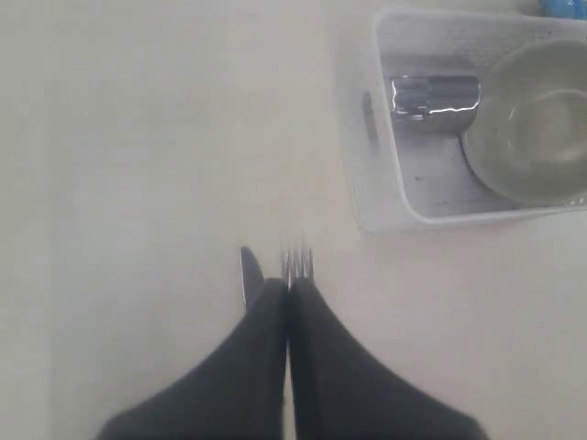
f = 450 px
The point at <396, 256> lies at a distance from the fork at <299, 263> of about 8.3 centimeters.
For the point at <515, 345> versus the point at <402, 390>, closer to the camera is the point at <402, 390>.
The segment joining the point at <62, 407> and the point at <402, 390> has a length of 28.0 centimeters.
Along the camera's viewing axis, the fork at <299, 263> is 34.1 centimeters out.
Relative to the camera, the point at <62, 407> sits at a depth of 27.6 centimeters.
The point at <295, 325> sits 8.8 centimeters from the camera.
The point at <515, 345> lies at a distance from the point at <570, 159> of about 15.9 centimeters.
